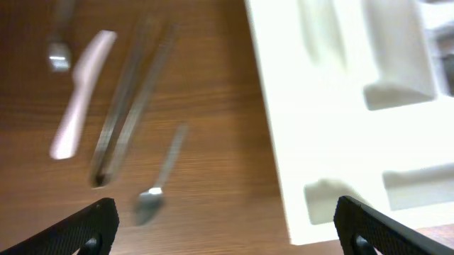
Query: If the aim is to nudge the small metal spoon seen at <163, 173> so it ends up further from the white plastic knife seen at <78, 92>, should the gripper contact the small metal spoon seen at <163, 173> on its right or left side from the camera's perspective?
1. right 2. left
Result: 2
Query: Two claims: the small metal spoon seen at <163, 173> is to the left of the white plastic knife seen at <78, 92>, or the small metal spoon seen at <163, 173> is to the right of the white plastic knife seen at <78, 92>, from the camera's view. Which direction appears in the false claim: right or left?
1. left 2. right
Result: 1
